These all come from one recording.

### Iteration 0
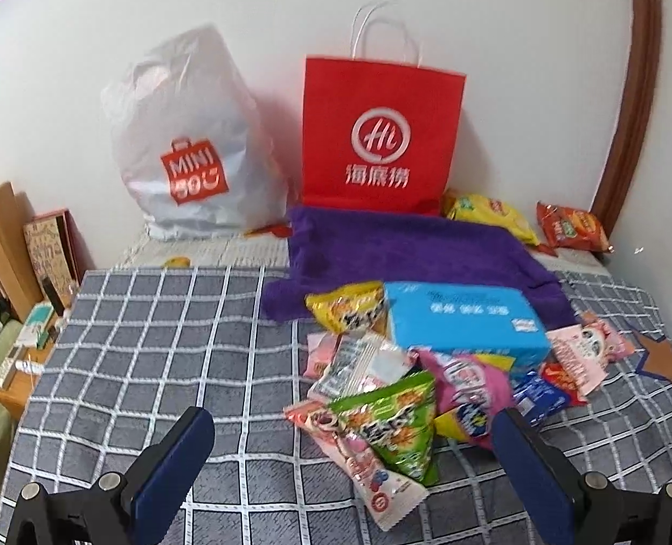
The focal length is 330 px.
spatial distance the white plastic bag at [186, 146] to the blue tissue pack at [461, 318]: 40.3 cm.
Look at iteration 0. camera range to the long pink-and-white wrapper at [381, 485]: 18.1 cm.
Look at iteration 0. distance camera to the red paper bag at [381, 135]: 45.6 cm.

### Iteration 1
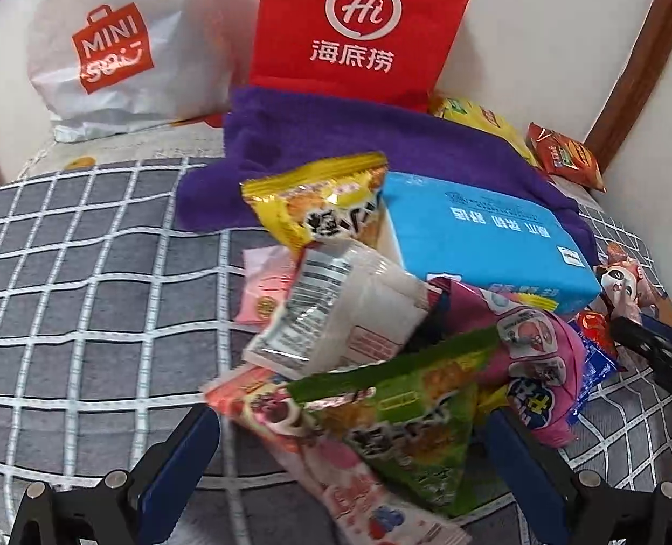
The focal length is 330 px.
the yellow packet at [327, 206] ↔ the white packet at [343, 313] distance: 5.2 cm.
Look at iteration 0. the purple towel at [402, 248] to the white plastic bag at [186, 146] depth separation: 7.5 cm.
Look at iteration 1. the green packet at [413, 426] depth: 10.2 cm.

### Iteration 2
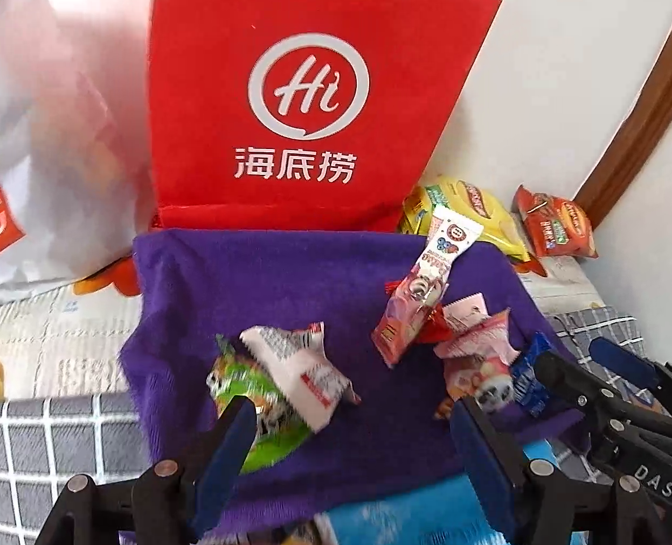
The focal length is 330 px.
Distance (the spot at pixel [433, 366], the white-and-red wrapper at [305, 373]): 11.9 cm.
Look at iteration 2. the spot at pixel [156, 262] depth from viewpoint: 22.3 cm.
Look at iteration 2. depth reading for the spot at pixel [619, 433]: 8.0 cm.
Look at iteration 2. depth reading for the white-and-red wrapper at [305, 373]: 17.6 cm.
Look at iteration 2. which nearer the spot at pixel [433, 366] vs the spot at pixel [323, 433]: The spot at pixel [323, 433].
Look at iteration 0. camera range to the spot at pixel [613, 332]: 27.2 cm.
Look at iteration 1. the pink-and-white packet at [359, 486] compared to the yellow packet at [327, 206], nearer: The pink-and-white packet.
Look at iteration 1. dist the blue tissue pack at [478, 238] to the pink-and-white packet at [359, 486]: 13.1 cm.
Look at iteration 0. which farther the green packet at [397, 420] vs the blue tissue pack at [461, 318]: The blue tissue pack.
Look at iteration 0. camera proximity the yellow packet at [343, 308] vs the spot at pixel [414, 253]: The yellow packet at [343, 308].
